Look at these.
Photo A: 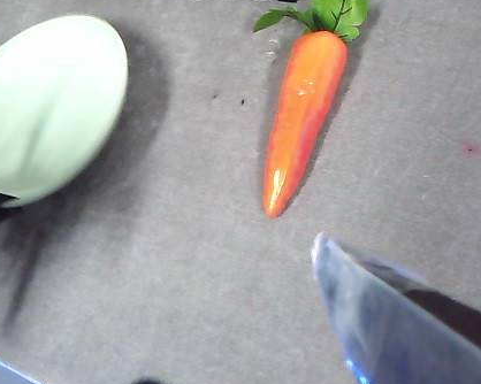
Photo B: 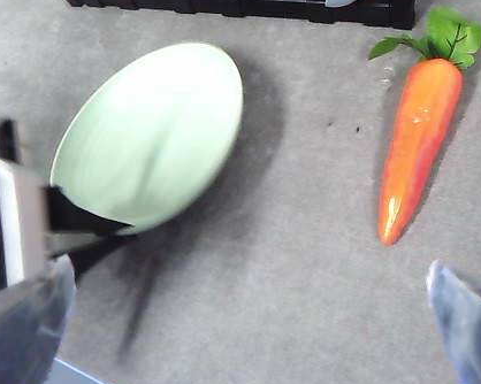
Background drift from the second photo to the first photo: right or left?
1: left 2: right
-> 1
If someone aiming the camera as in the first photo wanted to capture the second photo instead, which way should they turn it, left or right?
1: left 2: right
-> 1
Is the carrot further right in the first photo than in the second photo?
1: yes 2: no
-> 2
